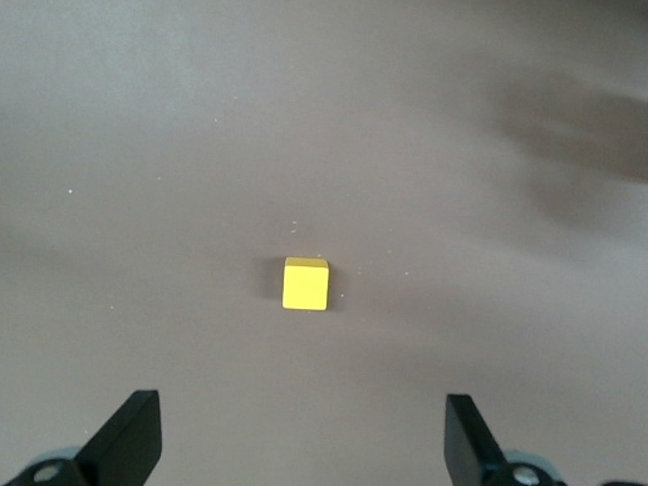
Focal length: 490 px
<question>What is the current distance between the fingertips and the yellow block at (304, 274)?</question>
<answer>The distance separating the yellow block at (304, 274) from the fingertips is 37.9 centimeters.</answer>
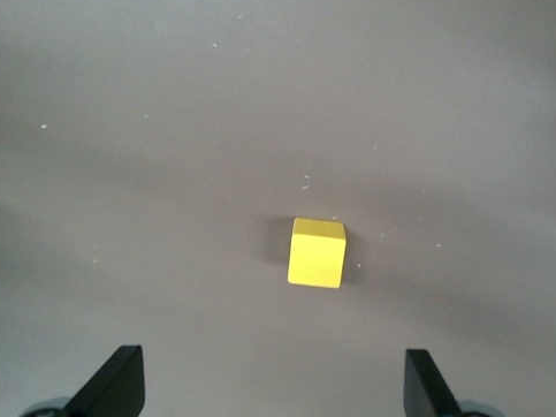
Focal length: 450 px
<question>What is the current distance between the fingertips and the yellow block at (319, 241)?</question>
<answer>The distance separating the yellow block at (319, 241) from the fingertips is 24.1 centimeters.</answer>
